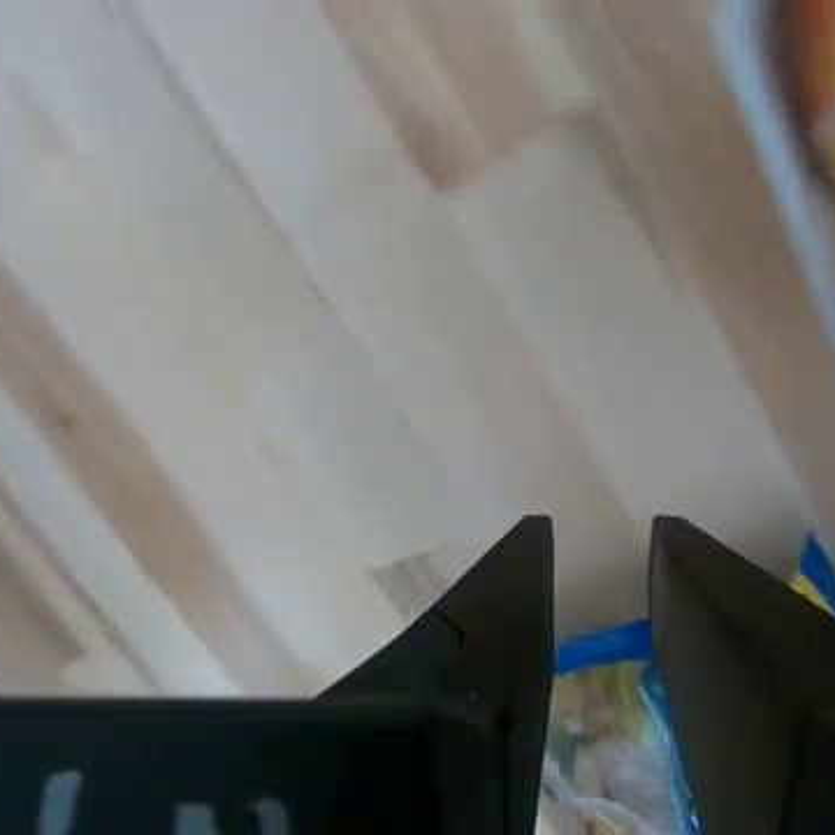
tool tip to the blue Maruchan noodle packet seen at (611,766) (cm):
13
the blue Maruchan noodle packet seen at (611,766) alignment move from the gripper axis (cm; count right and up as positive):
1, -11
